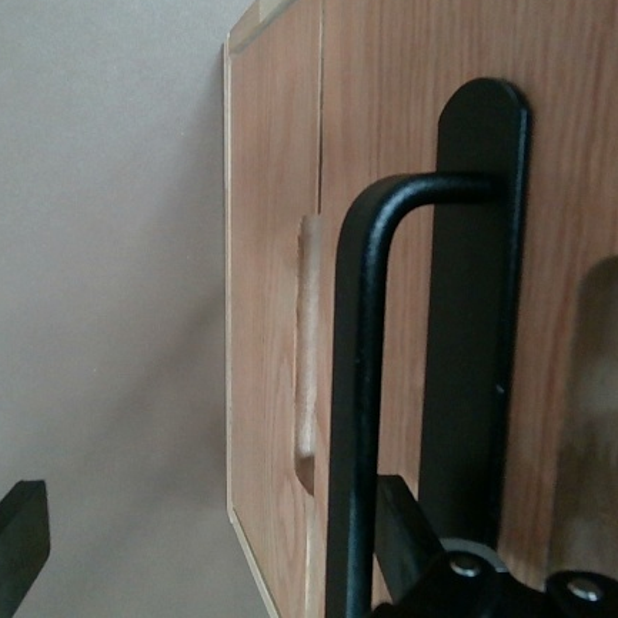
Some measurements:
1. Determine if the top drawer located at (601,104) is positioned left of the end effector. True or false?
False.
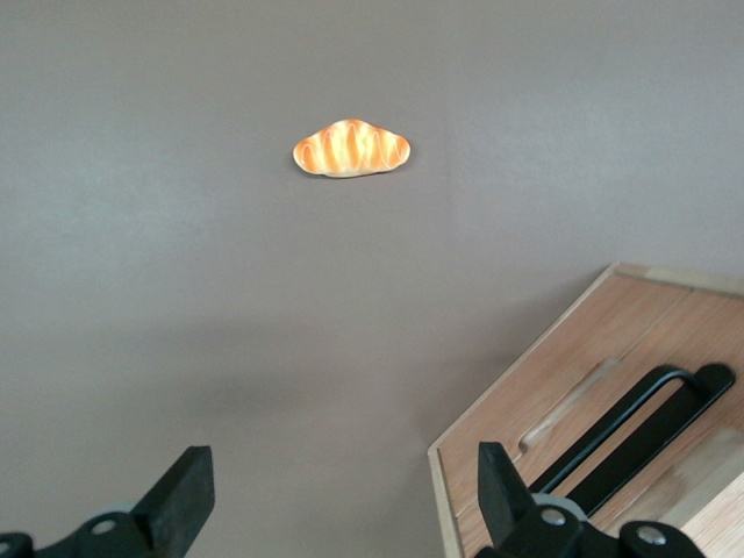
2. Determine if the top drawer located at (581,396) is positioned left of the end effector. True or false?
False.
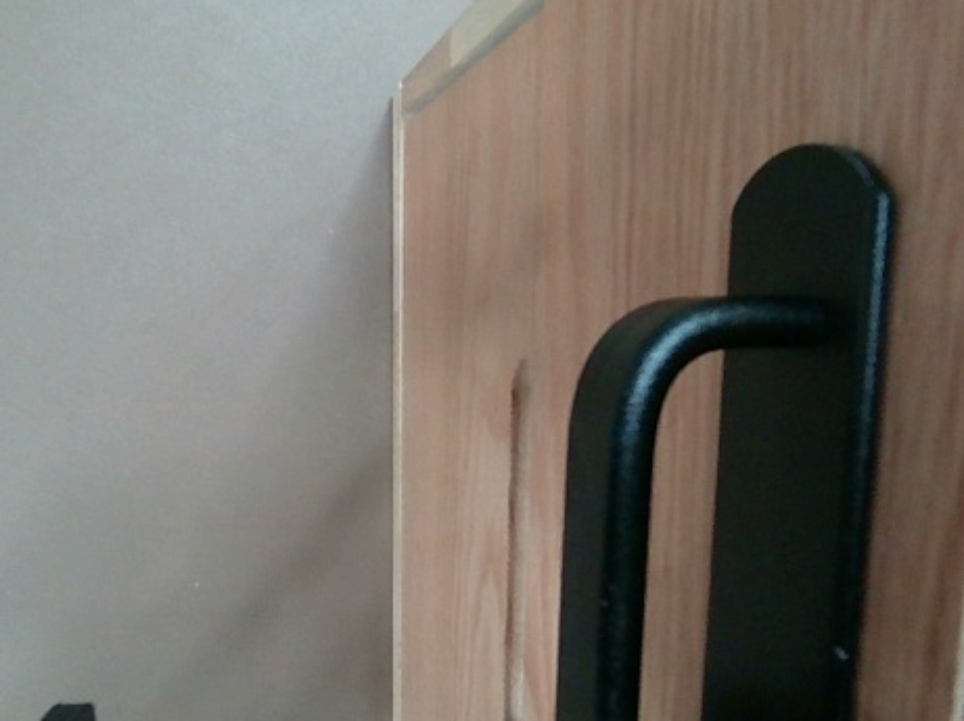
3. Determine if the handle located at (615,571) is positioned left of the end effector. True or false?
False.
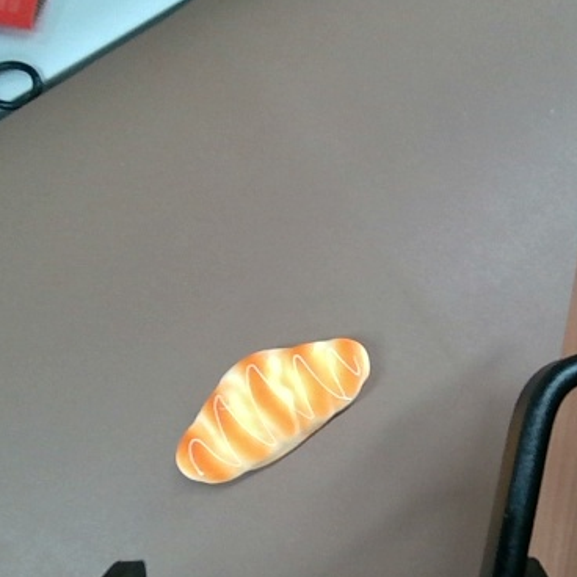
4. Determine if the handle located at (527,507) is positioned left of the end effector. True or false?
False.
